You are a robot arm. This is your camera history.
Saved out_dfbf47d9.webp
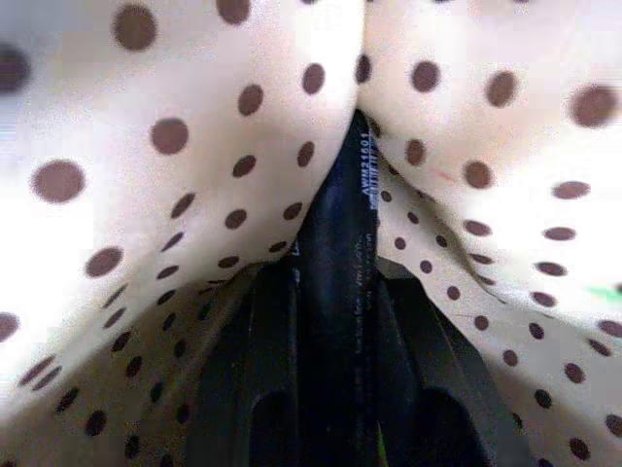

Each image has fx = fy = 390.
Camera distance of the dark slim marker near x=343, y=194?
about 7.5 centimeters

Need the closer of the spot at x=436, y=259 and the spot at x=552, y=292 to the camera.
the spot at x=552, y=292

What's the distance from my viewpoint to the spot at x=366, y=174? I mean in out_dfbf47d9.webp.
about 7.7 centimeters

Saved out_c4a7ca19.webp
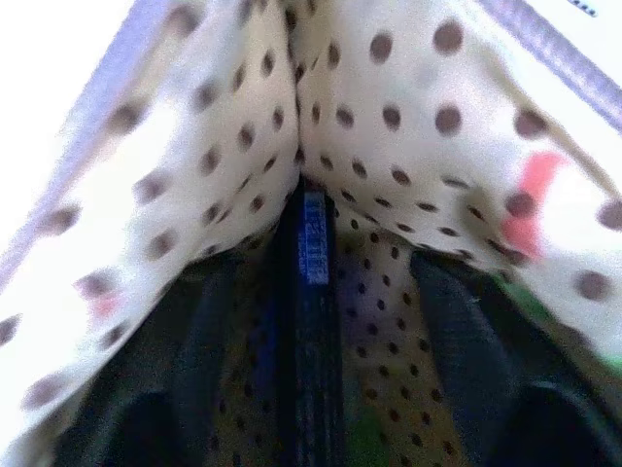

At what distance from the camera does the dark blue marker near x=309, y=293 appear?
about 9.5 centimeters

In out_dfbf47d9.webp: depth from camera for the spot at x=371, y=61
about 6.1 centimeters

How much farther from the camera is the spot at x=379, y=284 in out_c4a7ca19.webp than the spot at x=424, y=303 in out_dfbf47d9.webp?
3.8 centimeters

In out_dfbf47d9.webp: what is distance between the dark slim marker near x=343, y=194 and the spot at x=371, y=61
about 2.4 centimeters

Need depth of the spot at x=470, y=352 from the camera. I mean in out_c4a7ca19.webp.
about 7.2 centimeters

